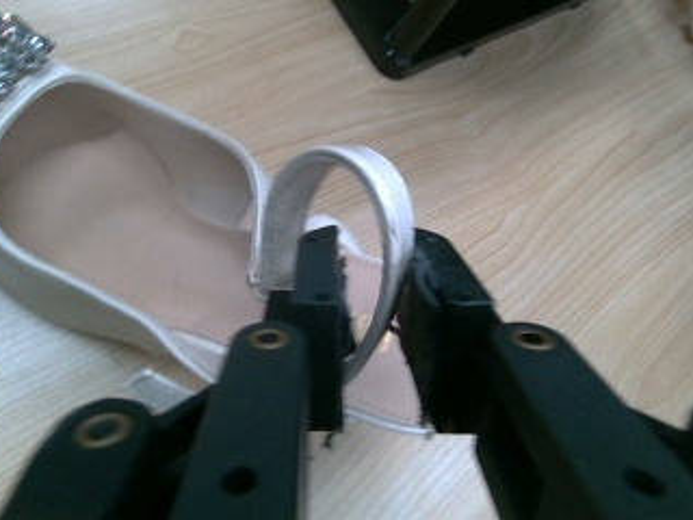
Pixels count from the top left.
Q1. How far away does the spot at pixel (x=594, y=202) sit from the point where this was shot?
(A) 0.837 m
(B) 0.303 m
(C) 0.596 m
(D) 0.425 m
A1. (B)

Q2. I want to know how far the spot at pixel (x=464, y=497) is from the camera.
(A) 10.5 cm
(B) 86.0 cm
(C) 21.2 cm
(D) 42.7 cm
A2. (C)

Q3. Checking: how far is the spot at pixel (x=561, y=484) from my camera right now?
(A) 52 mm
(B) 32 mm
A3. (A)

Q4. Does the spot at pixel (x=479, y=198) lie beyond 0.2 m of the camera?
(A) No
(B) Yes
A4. (B)

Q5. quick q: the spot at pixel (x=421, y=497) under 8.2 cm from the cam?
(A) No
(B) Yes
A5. (A)

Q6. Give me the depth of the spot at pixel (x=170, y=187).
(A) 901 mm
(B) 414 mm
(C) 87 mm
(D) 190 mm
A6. (D)

